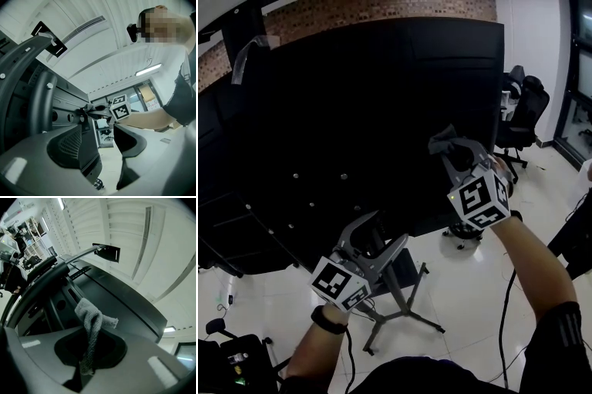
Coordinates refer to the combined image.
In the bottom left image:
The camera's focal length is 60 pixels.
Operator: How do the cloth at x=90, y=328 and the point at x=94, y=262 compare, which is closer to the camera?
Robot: The cloth at x=90, y=328.
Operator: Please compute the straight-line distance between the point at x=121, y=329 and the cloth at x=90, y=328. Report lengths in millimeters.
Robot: 138 mm.
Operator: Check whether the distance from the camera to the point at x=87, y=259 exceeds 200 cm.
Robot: Yes.
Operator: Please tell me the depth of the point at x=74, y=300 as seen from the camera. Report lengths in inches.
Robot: 5.6 in.
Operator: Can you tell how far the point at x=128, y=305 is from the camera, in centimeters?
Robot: 21.6 cm.
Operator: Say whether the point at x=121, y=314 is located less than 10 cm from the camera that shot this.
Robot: No.
